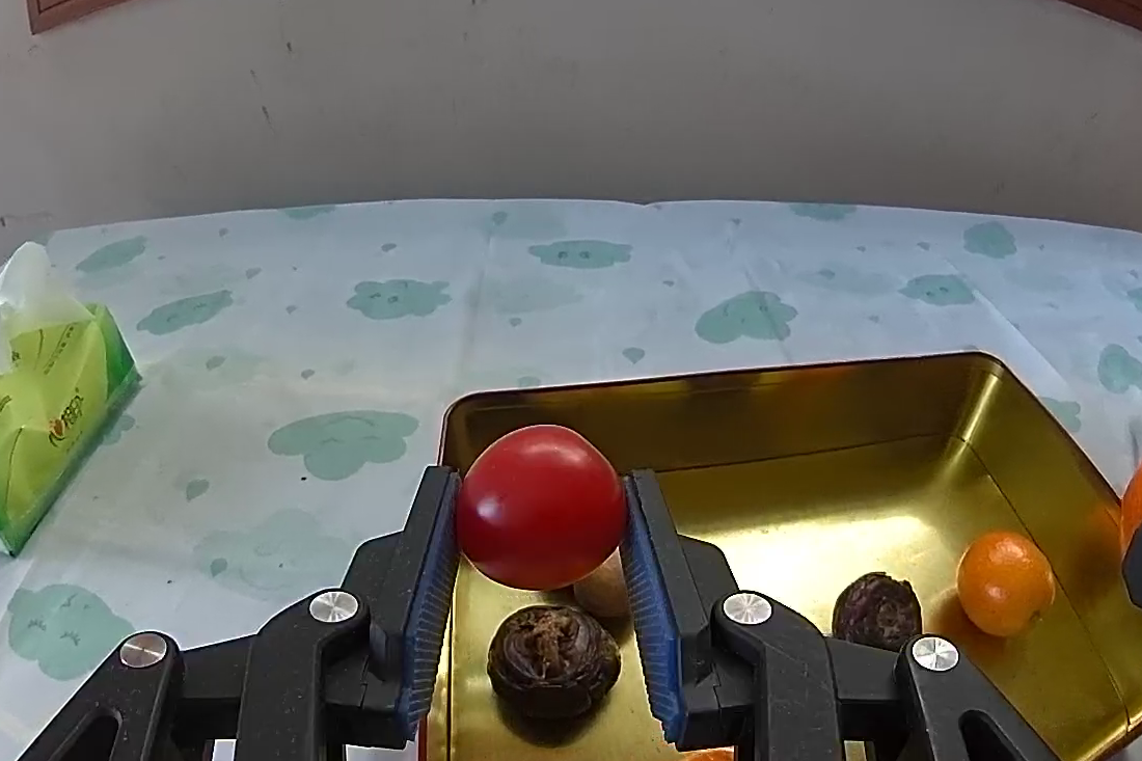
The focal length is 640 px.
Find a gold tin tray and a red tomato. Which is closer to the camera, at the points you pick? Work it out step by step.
Gold tin tray: at (820, 477), depth ≈ 24.5 cm
Red tomato: at (543, 505), depth ≈ 10.4 cm
Depths: 10.4 < 24.5
Closer: red tomato
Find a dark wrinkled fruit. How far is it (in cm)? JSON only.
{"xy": [554, 659], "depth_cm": 16.1}
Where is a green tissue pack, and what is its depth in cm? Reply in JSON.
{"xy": [42, 369], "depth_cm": 23.7}
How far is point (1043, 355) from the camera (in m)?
0.304
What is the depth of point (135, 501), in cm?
24.0
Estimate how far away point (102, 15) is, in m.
0.540
